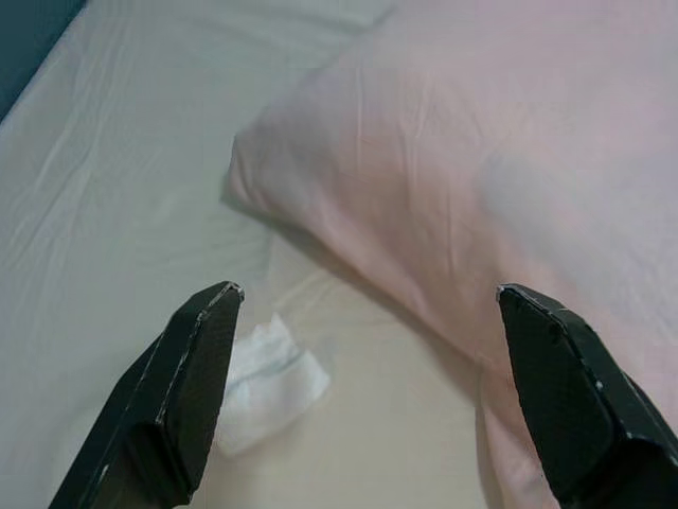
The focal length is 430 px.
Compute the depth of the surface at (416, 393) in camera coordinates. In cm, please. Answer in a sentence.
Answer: The photo places the surface at (416, 393) at a depth of 35.0 centimetres.
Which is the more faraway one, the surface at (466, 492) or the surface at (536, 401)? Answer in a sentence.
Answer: For the surface at (466, 492) versus the surface at (536, 401), the deeper object is the surface at (466, 492).
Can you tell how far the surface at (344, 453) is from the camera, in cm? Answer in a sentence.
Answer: In camera coordinates, the surface at (344, 453) has a depth of 33.4 centimetres.
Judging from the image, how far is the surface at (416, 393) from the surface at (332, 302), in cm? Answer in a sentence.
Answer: Measured point to point, the surface at (416, 393) and the surface at (332, 302) are 11.6 centimetres apart.
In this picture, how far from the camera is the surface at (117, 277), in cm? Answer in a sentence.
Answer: From the lens, the surface at (117, 277) is about 49.3 centimetres away.
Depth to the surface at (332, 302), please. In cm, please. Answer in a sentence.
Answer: Along the camera's viewing axis, the surface at (332, 302) is 41.3 centimetres out.
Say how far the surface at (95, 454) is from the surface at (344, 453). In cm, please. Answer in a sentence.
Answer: The distance from the surface at (95, 454) to the surface at (344, 453) is 30.2 centimetres.
